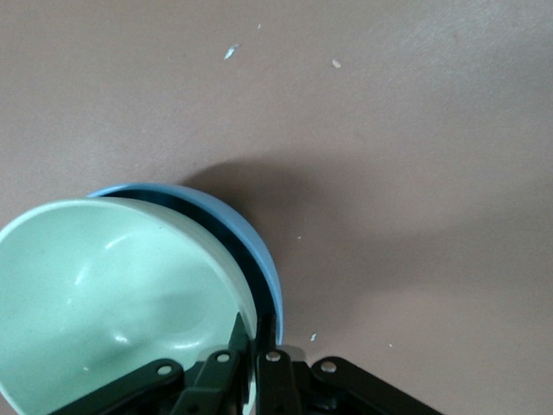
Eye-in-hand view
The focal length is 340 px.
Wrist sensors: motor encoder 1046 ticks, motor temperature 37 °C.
Operator: In this picture, how far from the camera is the blue bowl seen at (251, 251)? Tell me briefly.
Robot: I'd say 16.3 cm.
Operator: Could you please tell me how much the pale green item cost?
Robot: The photo can't show that.
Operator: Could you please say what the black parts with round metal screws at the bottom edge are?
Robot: The gripper's fingers.
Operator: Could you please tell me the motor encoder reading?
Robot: The motor encoder reads 1046 ticks.
Operator: How distant is the surface at (537, 203) from the blue bowl seen at (251, 251)? Tell me briefly.
Robot: Straight line: 15.0 cm.
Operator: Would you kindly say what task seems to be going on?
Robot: The gripper seems to be picking up or placing a bowl, possibly to stack or unstack it with another.
